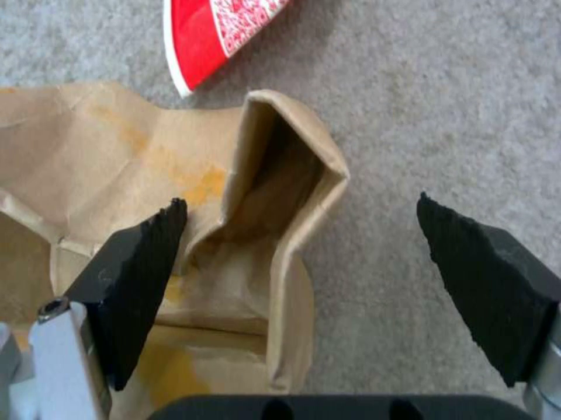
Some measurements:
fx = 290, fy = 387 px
range the surface at x=202, y=105 to the surface at x=110, y=215:
2.6 in.
the surface at x=49, y=70 range from camera:
6.7 in.
Euclidean the surface at x=111, y=58–the surface at x=158, y=225:
4.5 in.
the surface at x=139, y=76 to the surface at x=124, y=237 dist:
4.1 in.
depth at the surface at x=124, y=237:
3.6 in.
the surface at x=202, y=105 depth (from camera):
6.5 in.
